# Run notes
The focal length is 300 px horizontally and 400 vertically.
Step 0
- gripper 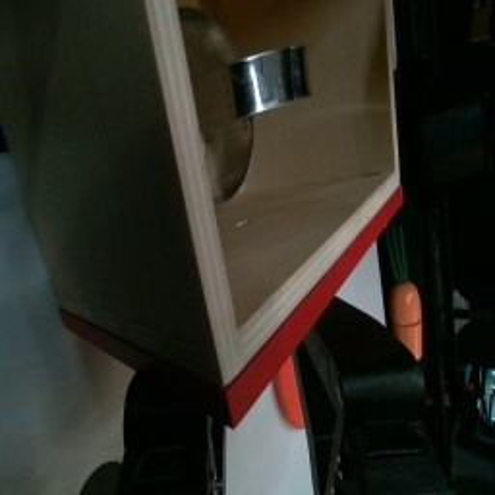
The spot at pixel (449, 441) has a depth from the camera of 20.9 in.
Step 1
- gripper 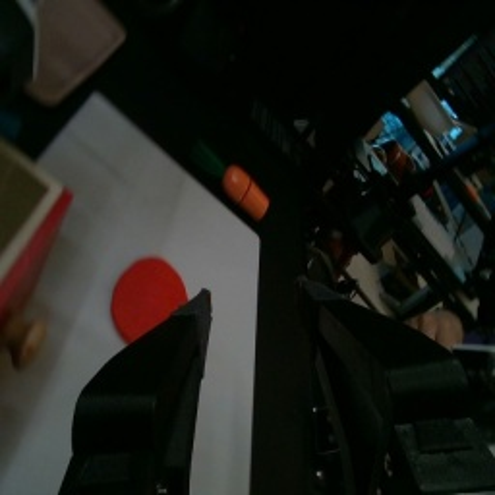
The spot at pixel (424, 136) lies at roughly 35.9 in from the camera.
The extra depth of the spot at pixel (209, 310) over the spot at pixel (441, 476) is 3.0 in.
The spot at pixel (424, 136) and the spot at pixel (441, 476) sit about 40.4 in from each other.
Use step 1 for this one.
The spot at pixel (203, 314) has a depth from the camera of 5.0 in.
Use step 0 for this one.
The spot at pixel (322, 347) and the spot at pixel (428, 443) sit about 1.2 in from each other.
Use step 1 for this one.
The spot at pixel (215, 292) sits 13.5 in from the camera.
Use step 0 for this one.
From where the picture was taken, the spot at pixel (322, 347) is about 3.5 in away.
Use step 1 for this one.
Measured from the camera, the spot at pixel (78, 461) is 2.7 in away.
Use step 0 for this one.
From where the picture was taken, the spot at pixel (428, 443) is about 2.7 in away.
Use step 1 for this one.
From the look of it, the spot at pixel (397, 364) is 2.9 in from the camera.
